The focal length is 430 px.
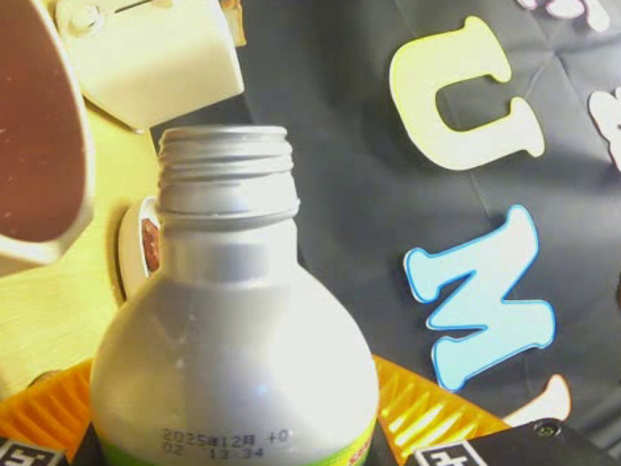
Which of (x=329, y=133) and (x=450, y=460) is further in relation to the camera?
(x=329, y=133)

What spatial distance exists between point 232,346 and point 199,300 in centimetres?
1.2

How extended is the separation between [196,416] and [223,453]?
0.010 metres

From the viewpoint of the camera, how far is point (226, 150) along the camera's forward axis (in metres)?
0.080

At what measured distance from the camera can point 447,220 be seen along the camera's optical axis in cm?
72.0

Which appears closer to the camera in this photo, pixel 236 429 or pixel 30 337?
pixel 236 429

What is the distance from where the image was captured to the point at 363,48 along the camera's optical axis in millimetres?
700

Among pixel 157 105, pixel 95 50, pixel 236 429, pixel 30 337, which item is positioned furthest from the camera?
pixel 157 105

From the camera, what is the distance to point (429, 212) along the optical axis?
0.715 m

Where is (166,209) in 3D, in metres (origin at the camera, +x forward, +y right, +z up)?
(0.082, -0.029, 0.005)

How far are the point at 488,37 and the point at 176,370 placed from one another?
0.902m

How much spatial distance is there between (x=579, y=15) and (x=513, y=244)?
2.255ft

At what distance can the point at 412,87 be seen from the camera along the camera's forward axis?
711 millimetres

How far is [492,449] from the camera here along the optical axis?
0.078m

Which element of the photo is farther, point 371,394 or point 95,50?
point 95,50

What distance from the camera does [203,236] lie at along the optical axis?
0.267 ft

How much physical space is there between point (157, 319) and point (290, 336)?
0.088ft

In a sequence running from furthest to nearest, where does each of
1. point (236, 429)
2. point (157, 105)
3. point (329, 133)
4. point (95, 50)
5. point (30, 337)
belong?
point (329, 133) → point (157, 105) → point (95, 50) → point (30, 337) → point (236, 429)

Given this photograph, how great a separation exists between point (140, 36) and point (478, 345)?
0.756m

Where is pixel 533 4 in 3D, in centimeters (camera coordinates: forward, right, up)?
(75.9, 54.4, 56.1)

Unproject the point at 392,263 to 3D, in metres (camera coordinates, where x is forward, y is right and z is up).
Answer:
(0.706, 0.137, -0.060)

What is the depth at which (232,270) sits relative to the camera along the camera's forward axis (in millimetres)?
83

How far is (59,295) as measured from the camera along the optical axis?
24.8 cm
